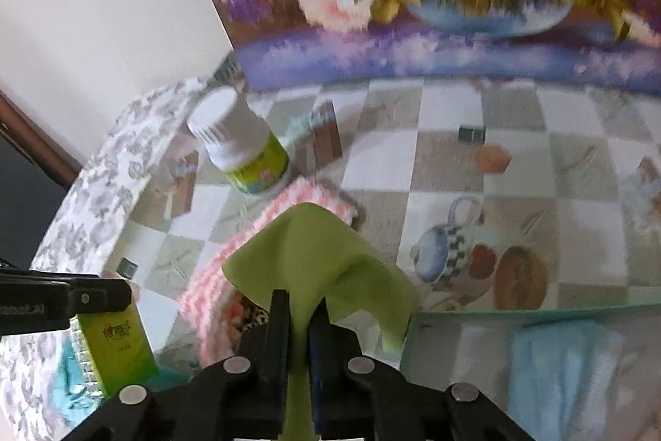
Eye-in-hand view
Prompt: What horizontal direction, left or right, takes the white pill bottle to the light blue cloth @ <559, 356> in this picture?
Response: right

Prompt: Suppose the fingers open to 7.9 centimetres. Is the white pill bottle narrow enough to slip between them? (Y/N)
Response: Y

Prompt: If someone dragged the white pill bottle to the light blue cloth @ <559, 356>, would that drag bring the object closer to the camera or farther from it?
Response: closer

Prompt: To place the white pill bottle at the light blue cloth @ <559, 356>, would a person move it down or up in the picture?
Response: down

